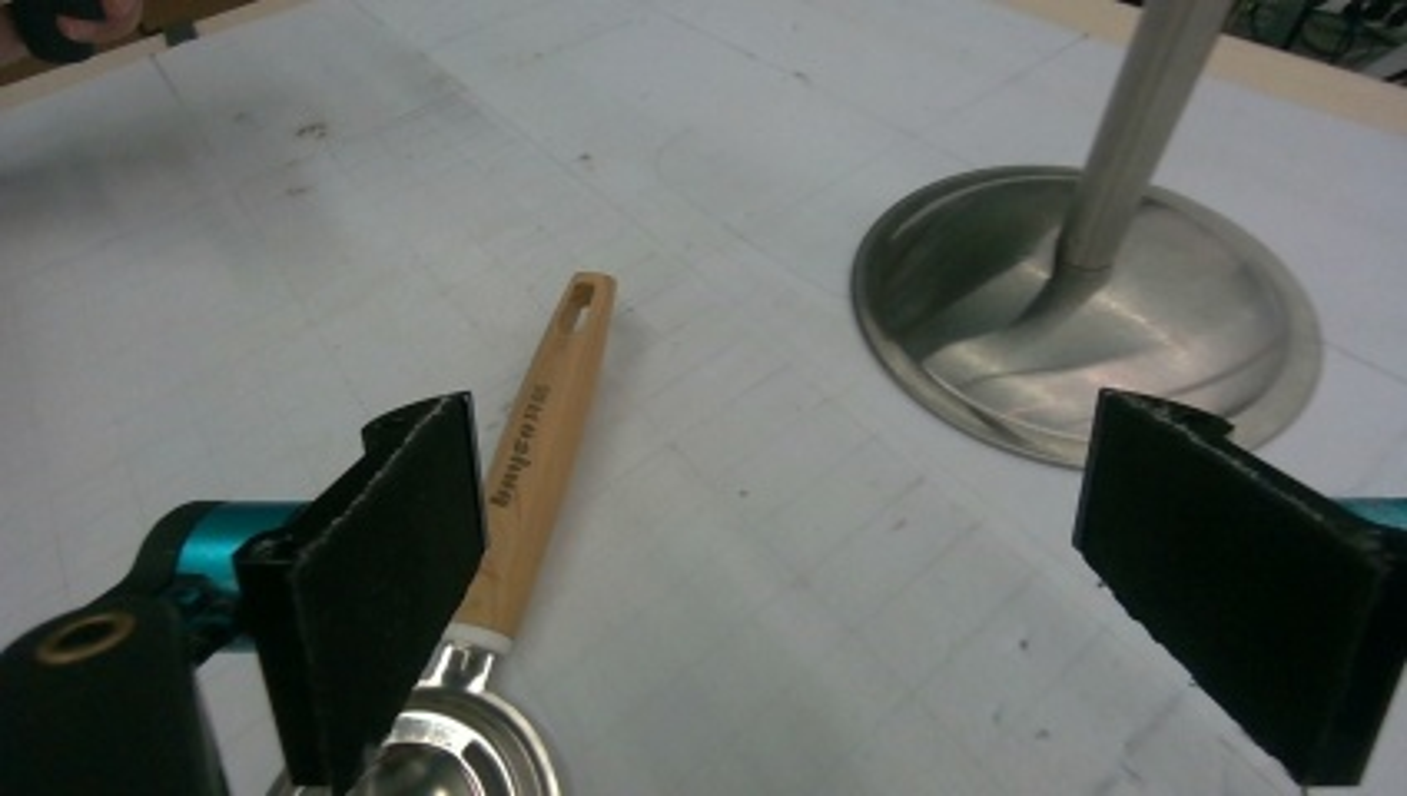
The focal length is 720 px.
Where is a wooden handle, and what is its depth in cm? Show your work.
Pixel: (529, 472)
Endpoints: (503, 439), (573, 462)
Apparent size = √((573 - 503)² + (462 - 439)²) = 74 px
Actual size ≈ 2.0 cm
Depth = focal length × actual size / apparent size = 720 × 2.0 / 74 = 19.5 cm
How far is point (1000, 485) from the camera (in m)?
0.203
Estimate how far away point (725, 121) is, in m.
0.340
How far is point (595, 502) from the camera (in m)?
0.213
